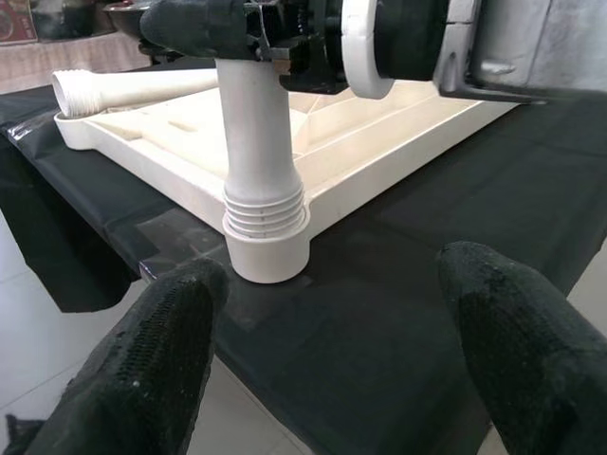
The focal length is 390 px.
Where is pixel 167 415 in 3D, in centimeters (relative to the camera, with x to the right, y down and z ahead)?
(-2.3, 3.2, 6.5)

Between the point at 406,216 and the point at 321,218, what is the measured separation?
0.079 meters

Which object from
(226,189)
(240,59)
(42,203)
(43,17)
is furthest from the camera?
(43,17)

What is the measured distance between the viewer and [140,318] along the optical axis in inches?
2.75

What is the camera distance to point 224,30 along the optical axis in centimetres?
16.0

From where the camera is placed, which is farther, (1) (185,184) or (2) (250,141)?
(1) (185,184)

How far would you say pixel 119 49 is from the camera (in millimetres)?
1111

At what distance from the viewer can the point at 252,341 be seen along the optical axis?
0.739ft

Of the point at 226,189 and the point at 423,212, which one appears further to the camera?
the point at 423,212

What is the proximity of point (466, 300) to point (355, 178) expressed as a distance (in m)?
0.218

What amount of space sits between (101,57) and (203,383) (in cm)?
126.6

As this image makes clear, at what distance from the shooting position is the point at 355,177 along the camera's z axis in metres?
0.294

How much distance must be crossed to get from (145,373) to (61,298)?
960 mm

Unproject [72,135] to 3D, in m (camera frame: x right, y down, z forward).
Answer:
(-0.259, -0.104, 0.423)

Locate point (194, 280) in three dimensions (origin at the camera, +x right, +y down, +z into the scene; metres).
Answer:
(-0.024, 0.011, 0.084)

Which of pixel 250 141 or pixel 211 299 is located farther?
pixel 250 141

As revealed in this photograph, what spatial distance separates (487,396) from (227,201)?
0.187 m

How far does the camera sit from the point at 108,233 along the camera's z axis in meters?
0.325

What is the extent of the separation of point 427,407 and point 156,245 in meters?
0.225

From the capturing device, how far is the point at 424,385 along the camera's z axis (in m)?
0.200

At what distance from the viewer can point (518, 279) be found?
0.245 feet

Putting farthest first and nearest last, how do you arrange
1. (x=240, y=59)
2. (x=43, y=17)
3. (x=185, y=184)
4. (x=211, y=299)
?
(x=43, y=17), (x=185, y=184), (x=240, y=59), (x=211, y=299)

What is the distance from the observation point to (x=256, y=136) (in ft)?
0.647
